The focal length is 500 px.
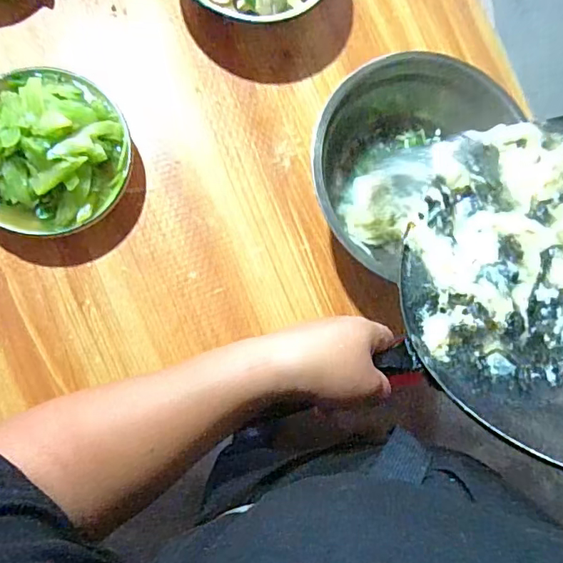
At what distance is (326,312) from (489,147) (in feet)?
0.766

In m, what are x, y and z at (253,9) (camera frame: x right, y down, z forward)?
(-0.031, -0.299, 0.587)

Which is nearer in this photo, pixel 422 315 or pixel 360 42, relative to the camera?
pixel 422 315

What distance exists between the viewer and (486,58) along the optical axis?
659 millimetres

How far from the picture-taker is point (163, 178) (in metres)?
0.572

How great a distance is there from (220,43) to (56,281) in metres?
0.330

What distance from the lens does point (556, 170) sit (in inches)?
18.70

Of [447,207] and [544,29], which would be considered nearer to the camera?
[447,207]

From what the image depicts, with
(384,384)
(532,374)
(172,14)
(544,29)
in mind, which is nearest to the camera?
(384,384)

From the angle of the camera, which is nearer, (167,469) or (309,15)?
(167,469)

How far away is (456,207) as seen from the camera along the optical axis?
46.0cm

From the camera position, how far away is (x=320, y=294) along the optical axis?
56.9 centimetres

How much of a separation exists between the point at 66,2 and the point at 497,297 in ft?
1.867

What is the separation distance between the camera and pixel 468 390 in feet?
1.399

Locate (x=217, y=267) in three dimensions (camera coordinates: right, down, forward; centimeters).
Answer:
(-7.1, -1.2, 56.2)

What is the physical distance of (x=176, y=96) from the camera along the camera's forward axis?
592 mm

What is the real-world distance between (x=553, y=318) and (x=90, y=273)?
18.39 inches

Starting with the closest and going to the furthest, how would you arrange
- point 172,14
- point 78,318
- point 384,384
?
1. point 384,384
2. point 78,318
3. point 172,14

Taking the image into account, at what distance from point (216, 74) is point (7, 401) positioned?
429mm

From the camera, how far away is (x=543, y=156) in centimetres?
47.5

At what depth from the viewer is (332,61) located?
2.057 ft

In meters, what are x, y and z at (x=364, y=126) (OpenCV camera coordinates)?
(0.097, -0.177, 0.598)

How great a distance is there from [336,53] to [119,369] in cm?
45.1
